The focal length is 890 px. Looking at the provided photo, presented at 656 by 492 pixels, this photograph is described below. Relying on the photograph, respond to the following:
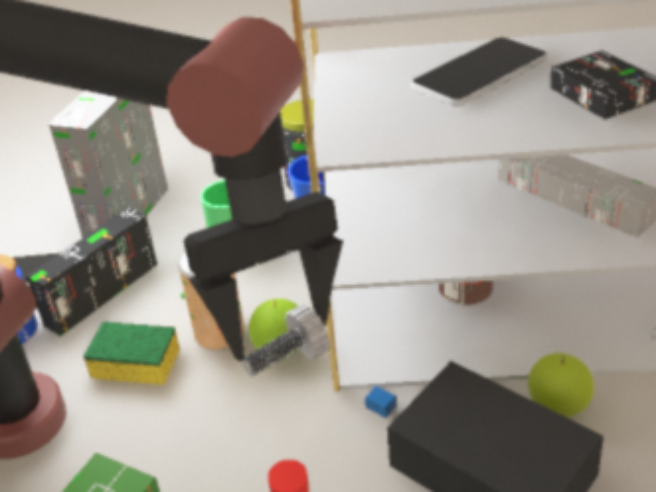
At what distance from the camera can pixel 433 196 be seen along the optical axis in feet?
3.504

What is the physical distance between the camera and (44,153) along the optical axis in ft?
5.070

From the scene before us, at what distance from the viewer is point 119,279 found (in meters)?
1.210

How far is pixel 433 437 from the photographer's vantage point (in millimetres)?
903

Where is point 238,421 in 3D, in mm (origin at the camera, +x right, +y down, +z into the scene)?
(-102, 199, 1021)

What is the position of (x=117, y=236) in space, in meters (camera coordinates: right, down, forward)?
(-0.281, -0.014, 1.180)

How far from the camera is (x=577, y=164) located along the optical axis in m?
1.028

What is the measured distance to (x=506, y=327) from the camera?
109.9cm

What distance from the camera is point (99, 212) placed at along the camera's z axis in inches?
49.72

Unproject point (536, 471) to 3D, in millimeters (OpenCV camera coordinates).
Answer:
(198, 213, 862)

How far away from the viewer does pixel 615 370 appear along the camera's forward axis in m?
1.030

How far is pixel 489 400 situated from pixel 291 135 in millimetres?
536

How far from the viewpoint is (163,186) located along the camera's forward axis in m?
1.399
